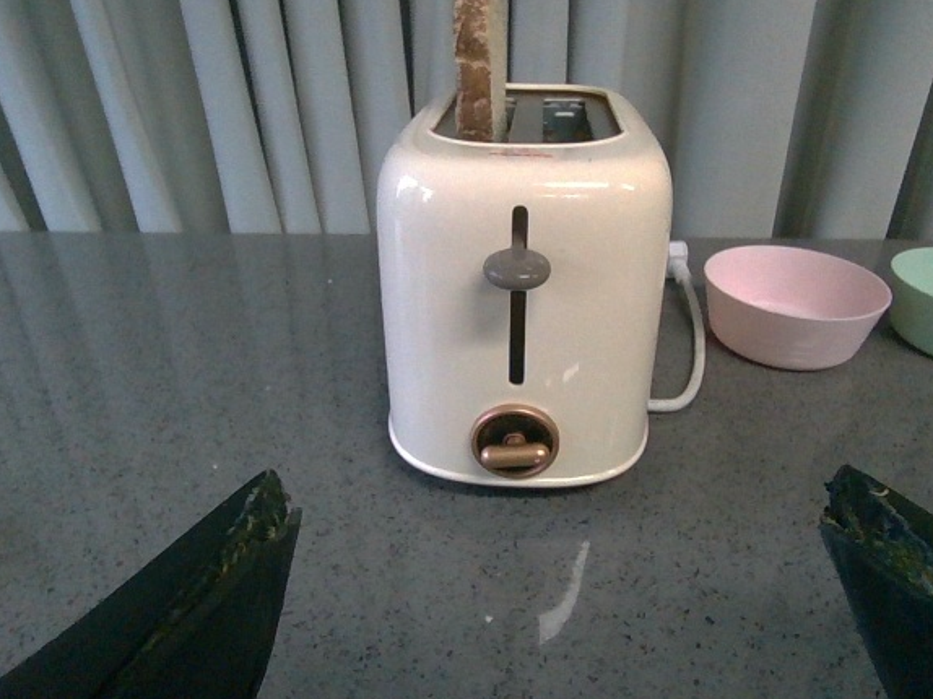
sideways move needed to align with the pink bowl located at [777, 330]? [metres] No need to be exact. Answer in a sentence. Centering the tool tip on the pink bowl located at [777, 330] calls for a sideways translation of 0.17 m right.
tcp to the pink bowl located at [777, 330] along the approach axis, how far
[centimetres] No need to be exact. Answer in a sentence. For the fingertips to be even with the pink bowl located at [777, 330], the arm must advance 27 cm.
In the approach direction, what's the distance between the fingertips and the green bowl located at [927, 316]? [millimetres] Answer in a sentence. The approach-axis offset between the TCP and the green bowl located at [927, 316] is 291 mm.
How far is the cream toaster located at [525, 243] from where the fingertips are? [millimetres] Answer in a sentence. Measured from the fingertips, the cream toaster located at [525, 243] is 154 mm away.
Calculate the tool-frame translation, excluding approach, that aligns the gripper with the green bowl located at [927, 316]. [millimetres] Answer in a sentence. The in-plane displacement from the gripper axis to the green bowl located at [927, 316] amounts to 276 mm right and 125 mm down.
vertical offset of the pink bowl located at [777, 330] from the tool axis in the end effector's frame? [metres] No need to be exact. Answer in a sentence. The TCP, moving up or down in the tool frame to center on the pink bowl located at [777, 330], needs to go 0.12 m down.
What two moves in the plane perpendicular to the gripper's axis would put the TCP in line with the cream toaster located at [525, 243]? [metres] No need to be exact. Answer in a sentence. To line the gripper up with the cream toaster located at [525, 243] in its own frame, it should move 0.01 m right and 0.02 m down.
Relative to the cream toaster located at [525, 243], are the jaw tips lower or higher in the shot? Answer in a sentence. The jaw tips are lower in the shot.
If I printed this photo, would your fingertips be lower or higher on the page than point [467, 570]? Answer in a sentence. In the photo, the fingertips appear higher than point [467, 570].
